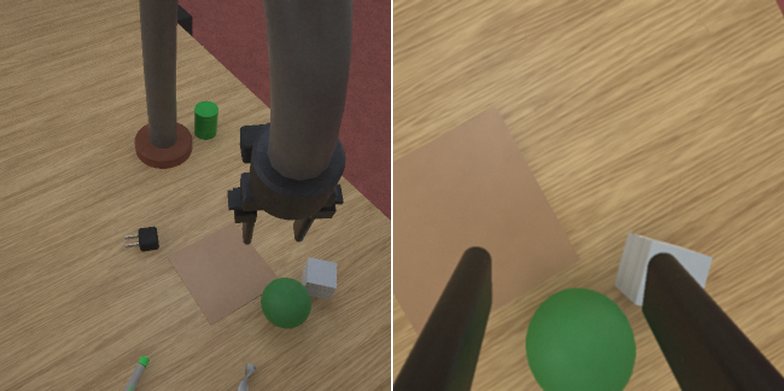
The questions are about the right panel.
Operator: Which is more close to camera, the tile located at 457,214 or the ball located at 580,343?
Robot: The ball is closer to the camera.
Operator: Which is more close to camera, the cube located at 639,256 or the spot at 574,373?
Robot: The spot at 574,373 is closer to the camera.
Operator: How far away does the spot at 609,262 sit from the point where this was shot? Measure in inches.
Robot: Roughly 7.9 in from the viewpoint.
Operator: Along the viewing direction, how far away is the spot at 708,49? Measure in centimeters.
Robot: Approximately 21.5 cm.
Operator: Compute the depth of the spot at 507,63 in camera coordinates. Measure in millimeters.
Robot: Approximately 184 mm.
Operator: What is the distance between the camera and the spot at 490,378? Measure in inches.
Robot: I'd estimate 7.3 in.
